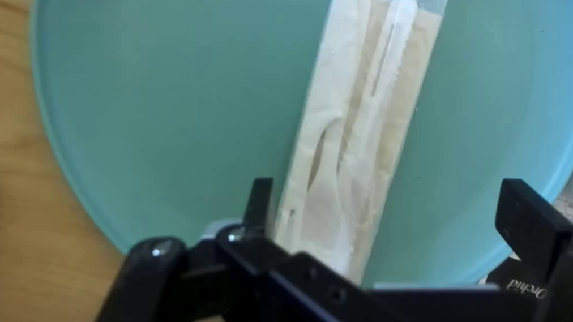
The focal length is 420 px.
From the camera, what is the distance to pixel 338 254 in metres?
0.203

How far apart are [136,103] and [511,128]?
190mm

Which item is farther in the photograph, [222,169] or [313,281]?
[222,169]

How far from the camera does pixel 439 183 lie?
0.219m

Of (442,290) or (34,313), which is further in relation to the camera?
(34,313)

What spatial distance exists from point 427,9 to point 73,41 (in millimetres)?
160

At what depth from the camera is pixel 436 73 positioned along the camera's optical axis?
0.207 meters

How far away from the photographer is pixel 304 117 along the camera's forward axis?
19.8 centimetres

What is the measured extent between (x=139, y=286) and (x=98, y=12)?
0.436 ft

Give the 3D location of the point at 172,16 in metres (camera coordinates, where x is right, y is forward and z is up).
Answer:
(-0.051, 0.187, 0.065)

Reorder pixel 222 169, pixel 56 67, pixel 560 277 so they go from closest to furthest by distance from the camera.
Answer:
pixel 560 277 → pixel 56 67 → pixel 222 169

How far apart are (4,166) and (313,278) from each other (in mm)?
171

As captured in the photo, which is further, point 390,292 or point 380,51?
point 380,51

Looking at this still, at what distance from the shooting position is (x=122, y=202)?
0.195 meters

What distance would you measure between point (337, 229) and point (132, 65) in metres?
0.121

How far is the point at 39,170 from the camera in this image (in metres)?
0.197

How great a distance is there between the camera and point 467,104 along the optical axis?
21.2 centimetres

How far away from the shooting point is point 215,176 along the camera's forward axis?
204 mm

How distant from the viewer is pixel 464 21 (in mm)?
203

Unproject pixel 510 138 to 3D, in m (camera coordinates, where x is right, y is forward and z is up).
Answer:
(0.121, 0.218, 0.012)

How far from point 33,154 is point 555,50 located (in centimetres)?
26.2

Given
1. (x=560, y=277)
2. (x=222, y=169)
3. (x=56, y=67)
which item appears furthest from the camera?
(x=222, y=169)

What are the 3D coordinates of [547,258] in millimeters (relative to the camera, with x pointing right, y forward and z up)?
(81, 126, -30)
